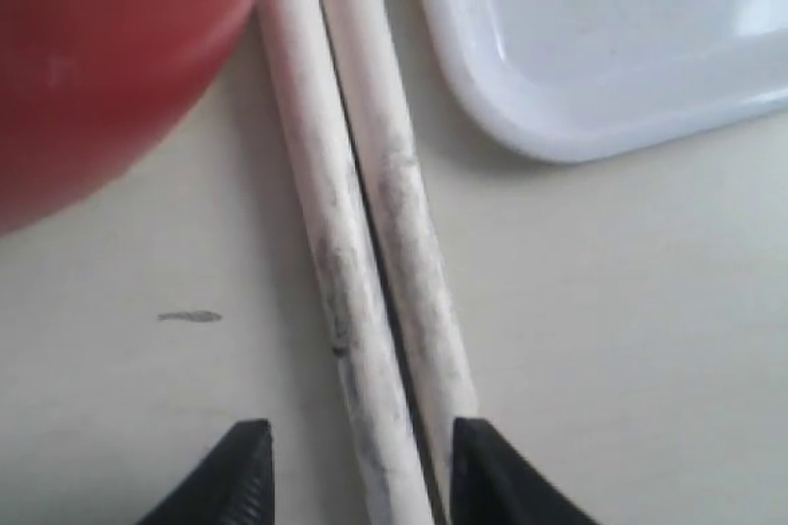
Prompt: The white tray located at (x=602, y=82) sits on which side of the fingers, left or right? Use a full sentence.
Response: Horizontally, the white tray located at (x=602, y=82) is offset from the gripper to the right.

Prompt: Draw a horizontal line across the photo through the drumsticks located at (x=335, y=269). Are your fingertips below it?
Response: Yes.

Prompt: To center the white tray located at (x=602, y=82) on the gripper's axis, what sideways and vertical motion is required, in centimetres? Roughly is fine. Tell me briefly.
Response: It's 6 centimetres to the right and 6 centimetres up.

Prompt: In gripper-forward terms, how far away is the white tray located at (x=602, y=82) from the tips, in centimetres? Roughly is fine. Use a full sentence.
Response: Ignoring sideways offset, the white tray located at (x=602, y=82) is ahead of the fingertips along the tool axis by 7 centimetres.

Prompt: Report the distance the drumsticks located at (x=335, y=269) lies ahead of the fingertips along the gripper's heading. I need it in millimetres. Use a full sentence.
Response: The drumsticks located at (x=335, y=269) lies ahead of the gripper tips, along the gripper axis, by 39 millimetres.

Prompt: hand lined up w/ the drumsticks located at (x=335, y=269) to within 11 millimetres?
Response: no

